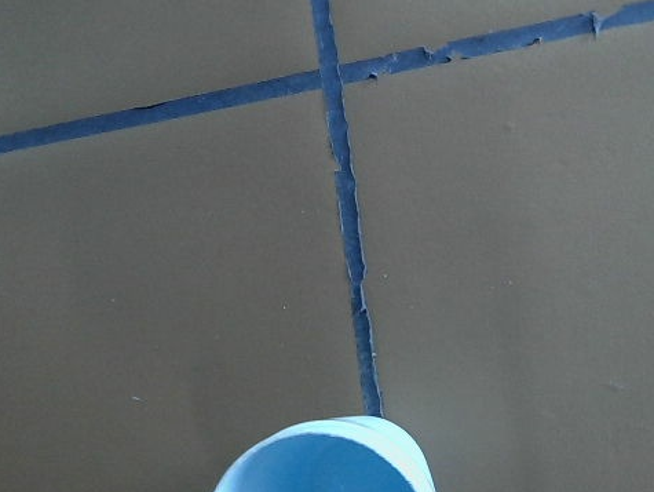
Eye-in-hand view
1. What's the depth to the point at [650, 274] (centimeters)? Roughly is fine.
28 centimeters
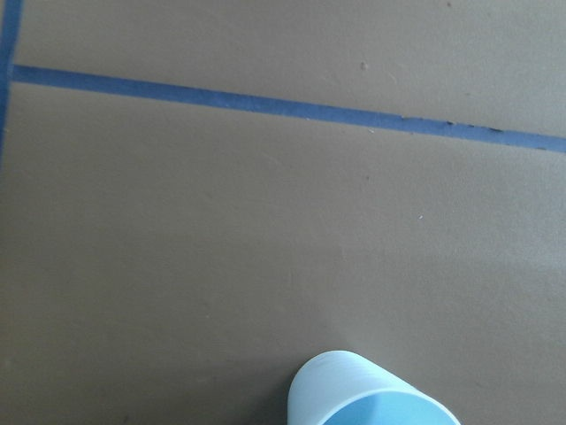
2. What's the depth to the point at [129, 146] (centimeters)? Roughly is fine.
24 centimeters
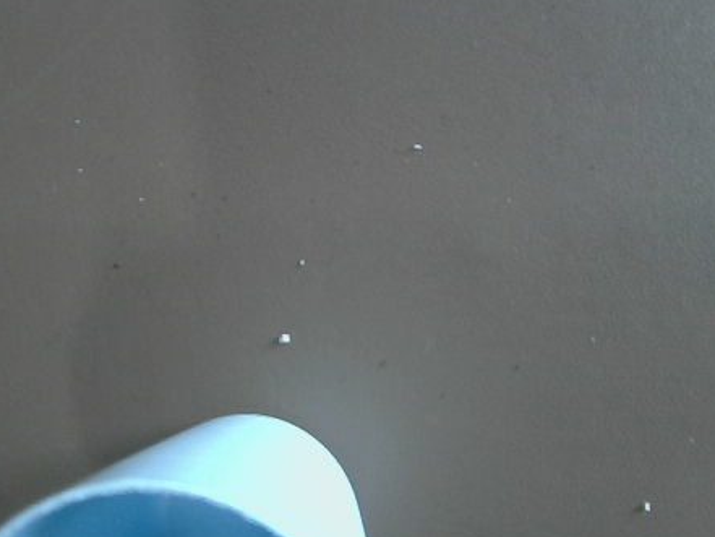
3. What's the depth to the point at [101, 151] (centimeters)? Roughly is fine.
20 centimeters
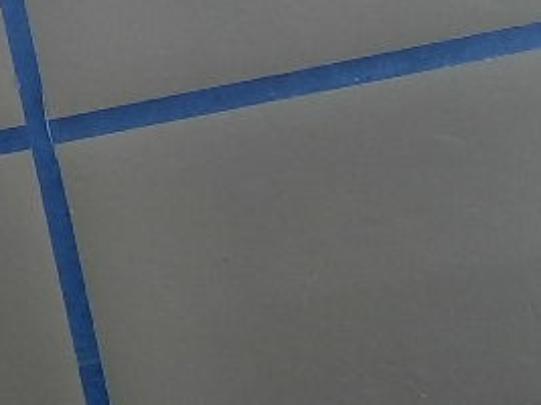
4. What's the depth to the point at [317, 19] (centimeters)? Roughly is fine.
36 centimeters
